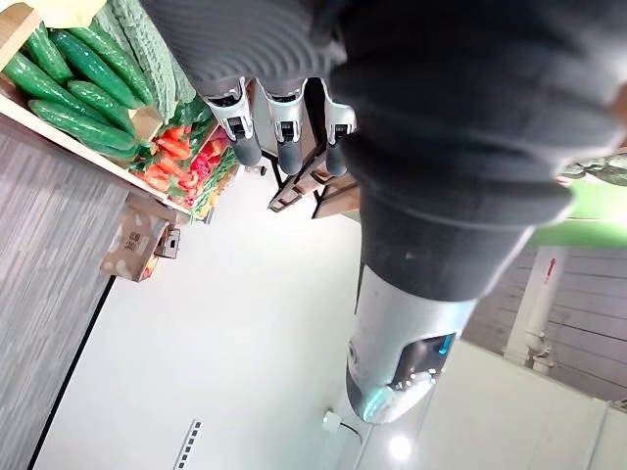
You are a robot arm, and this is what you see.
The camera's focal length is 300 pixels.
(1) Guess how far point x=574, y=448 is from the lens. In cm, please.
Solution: 137.5
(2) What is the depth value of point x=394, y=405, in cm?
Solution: 10.1
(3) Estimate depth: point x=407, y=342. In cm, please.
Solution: 8.5
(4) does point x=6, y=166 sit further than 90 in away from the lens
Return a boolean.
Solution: False
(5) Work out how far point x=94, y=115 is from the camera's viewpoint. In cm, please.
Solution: 42.1
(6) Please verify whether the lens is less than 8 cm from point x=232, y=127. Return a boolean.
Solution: False
